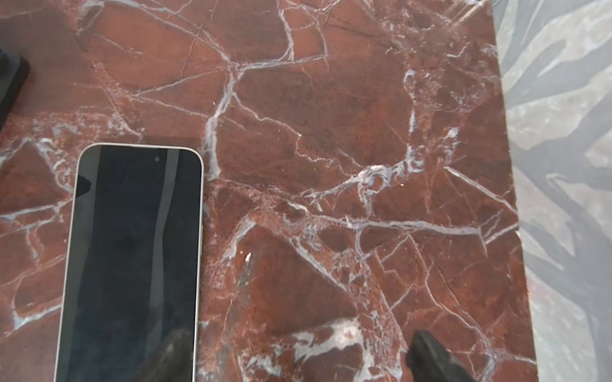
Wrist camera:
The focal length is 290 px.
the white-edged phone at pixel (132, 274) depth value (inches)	7
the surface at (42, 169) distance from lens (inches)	7
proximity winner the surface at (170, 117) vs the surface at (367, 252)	surface at (170, 117)
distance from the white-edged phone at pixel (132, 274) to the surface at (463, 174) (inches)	11
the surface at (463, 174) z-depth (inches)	10
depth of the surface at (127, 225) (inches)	7
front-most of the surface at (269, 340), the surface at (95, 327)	surface at (95, 327)
